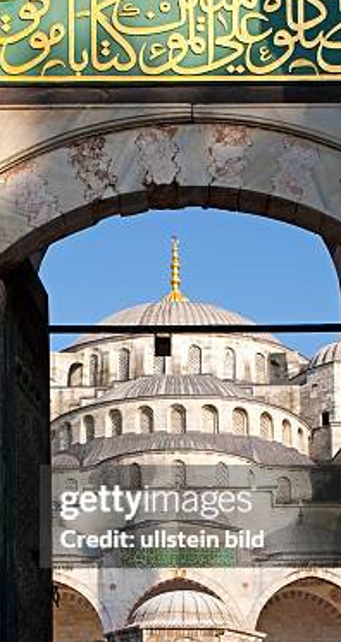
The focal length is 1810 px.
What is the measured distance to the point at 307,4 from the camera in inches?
311

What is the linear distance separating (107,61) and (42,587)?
2.72m

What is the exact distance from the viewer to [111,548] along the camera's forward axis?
54.9m

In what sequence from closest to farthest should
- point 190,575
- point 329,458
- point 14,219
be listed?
point 14,219 < point 190,575 < point 329,458

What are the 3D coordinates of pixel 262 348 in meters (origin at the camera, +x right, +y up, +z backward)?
(3.78, -1.13, -74.08)

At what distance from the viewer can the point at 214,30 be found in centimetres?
790

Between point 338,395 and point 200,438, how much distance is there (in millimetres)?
13147

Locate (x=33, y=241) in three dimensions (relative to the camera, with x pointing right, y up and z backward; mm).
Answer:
(-596, 345, -7879)

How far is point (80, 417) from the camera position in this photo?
6601 cm

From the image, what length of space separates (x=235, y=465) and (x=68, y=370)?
1827 centimetres

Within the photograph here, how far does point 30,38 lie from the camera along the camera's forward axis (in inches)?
311

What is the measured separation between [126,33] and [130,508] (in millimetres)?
48871

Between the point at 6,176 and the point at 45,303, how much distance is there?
183 cm

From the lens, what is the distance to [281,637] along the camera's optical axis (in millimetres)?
54518

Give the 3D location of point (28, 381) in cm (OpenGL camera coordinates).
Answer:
(-69, -29, -876)

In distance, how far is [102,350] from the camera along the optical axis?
72779mm

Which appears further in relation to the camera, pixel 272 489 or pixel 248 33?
pixel 272 489

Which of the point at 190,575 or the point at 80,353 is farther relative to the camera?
the point at 80,353

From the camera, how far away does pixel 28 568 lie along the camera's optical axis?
8.47 m

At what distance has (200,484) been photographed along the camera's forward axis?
183 ft

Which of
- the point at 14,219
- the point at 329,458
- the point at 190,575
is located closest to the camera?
the point at 14,219

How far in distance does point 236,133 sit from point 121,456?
49.2 meters

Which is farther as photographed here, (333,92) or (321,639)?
(321,639)
